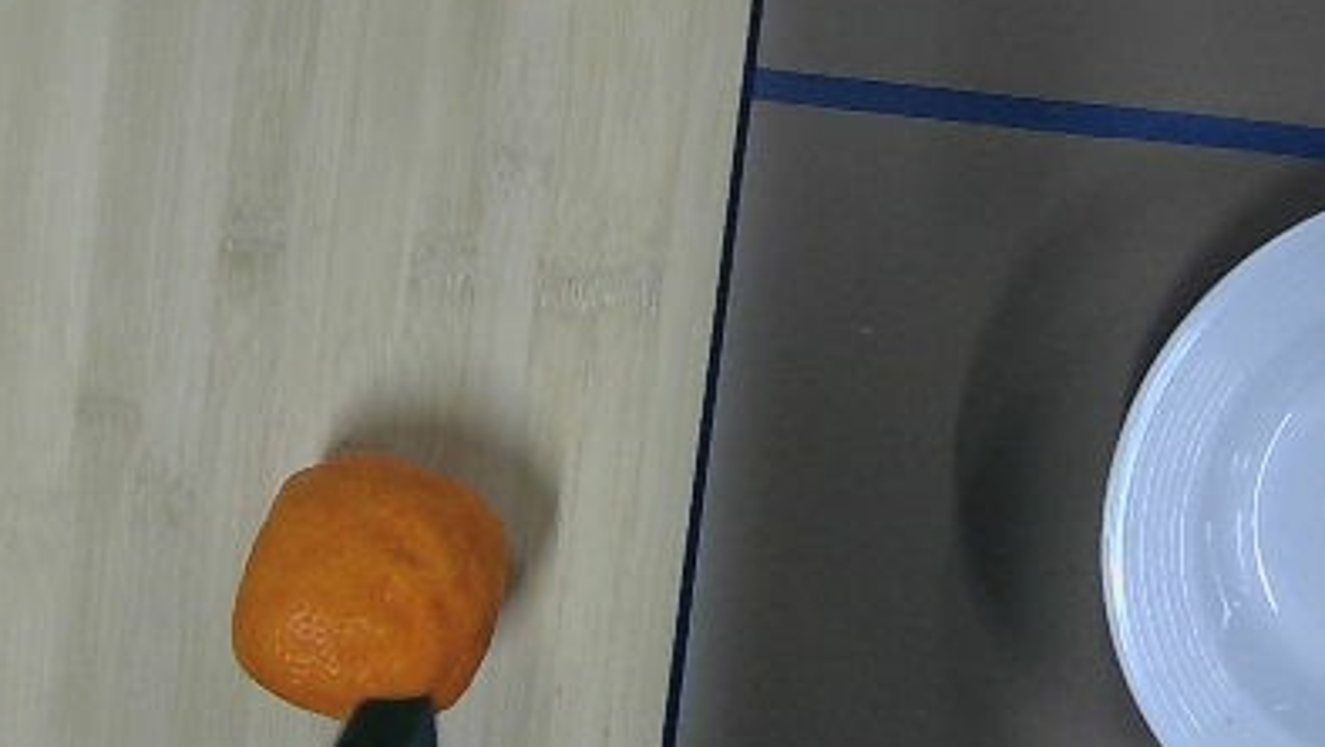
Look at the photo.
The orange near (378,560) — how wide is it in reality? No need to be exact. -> roughly 7 centimeters
